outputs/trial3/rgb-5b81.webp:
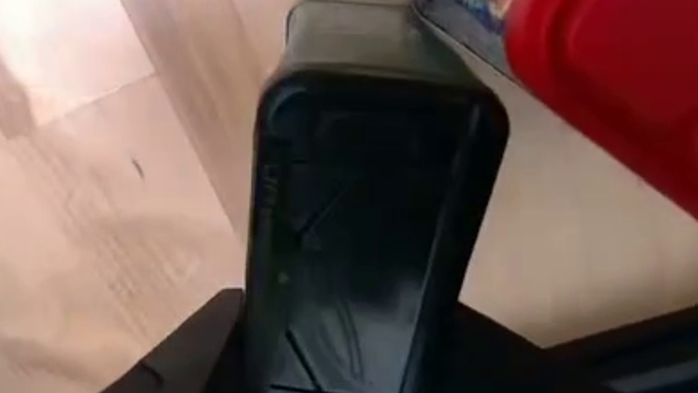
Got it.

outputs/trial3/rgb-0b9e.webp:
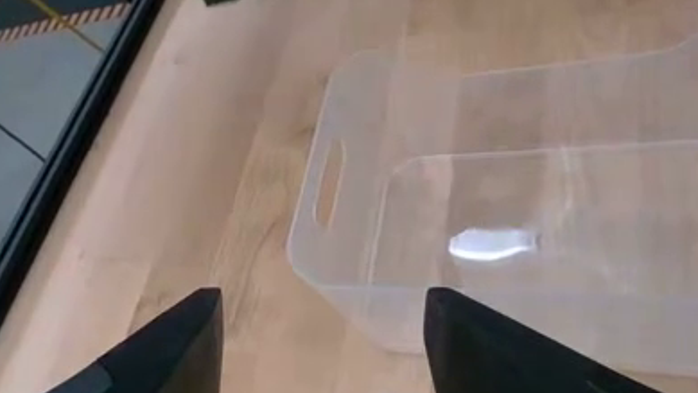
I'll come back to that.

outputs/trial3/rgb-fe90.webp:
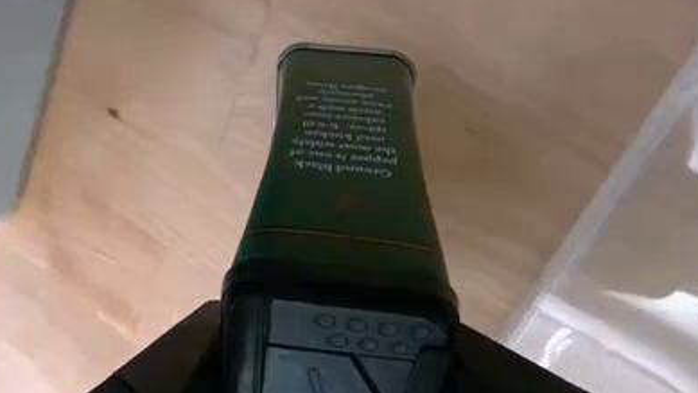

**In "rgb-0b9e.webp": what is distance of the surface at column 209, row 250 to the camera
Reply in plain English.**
That's 36.4 cm.

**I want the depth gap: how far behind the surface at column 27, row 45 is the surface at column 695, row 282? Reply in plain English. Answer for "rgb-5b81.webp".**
4.9 cm, approximately.

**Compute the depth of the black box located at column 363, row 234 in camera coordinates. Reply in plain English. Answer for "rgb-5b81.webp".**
The camera is 7.8 cm from the black box located at column 363, row 234.

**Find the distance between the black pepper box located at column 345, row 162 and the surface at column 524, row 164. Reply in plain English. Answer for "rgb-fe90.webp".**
roughly 8.2 cm

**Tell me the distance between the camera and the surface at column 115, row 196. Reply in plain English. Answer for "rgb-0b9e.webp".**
That's 42.2 cm.

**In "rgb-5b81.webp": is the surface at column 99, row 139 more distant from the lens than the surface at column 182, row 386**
yes

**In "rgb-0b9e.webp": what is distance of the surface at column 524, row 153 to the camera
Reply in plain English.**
The surface at column 524, row 153 sits about 34.0 cm away.

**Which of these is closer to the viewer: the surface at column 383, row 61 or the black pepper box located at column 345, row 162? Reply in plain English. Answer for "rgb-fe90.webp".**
The black pepper box located at column 345, row 162 sits closer.

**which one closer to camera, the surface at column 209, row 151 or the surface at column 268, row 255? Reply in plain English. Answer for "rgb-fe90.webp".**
The surface at column 268, row 255, I think.

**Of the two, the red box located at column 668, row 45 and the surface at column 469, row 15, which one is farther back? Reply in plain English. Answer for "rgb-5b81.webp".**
the surface at column 469, row 15

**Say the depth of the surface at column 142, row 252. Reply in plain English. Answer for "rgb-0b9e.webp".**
Close to 38.1 cm.

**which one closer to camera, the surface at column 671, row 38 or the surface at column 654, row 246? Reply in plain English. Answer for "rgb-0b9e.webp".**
The surface at column 654, row 246 is closer to the camera.

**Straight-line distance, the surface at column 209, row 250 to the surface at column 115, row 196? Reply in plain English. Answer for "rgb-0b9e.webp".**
Roughly 11.0 cm.

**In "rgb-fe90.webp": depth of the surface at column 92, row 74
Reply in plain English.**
It's about 20.7 cm away.

